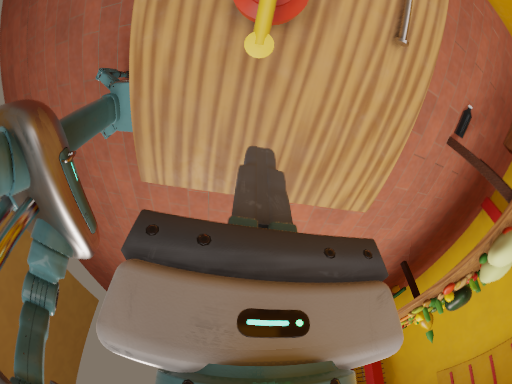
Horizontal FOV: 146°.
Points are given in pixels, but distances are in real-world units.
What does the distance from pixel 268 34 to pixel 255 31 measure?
0.02 metres

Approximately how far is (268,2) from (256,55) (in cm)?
7.1

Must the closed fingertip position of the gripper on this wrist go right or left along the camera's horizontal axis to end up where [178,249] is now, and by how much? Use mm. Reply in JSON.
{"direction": "left", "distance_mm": 25}

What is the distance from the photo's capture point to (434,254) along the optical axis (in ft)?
7.48

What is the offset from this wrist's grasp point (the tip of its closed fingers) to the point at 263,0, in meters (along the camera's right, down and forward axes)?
(0.007, -0.198, 0.004)

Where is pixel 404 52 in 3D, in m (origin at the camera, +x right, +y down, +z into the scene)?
(0.280, -0.263, 0.240)

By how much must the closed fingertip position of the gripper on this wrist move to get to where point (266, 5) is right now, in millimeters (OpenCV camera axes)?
(11, -191, 8)

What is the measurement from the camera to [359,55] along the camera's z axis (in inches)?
10.30

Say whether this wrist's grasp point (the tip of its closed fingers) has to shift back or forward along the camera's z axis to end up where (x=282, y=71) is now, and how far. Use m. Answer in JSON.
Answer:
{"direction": "forward", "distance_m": 0.141}

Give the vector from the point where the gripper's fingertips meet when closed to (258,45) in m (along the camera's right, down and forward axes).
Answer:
(0.002, -0.151, 0.042)

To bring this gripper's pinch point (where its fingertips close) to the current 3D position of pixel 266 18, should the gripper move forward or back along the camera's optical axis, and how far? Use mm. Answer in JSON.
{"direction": "forward", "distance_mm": 19}

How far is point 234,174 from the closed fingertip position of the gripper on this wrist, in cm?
27.8

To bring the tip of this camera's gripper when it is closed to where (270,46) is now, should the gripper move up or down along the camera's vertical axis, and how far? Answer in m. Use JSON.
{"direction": "up", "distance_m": 0.151}

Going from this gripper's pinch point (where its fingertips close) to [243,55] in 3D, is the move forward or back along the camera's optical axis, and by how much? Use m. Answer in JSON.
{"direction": "forward", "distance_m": 0.125}

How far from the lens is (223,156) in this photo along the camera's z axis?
15.68 inches

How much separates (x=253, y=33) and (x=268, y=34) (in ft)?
0.06

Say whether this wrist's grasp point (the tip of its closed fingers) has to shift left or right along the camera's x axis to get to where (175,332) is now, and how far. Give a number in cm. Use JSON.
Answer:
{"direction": "left", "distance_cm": 2.0}

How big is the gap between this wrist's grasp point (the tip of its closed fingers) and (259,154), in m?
0.02

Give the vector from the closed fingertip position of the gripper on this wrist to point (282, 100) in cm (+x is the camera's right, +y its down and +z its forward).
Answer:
(4.5, -13.8, 17.4)

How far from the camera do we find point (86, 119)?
59.9cm
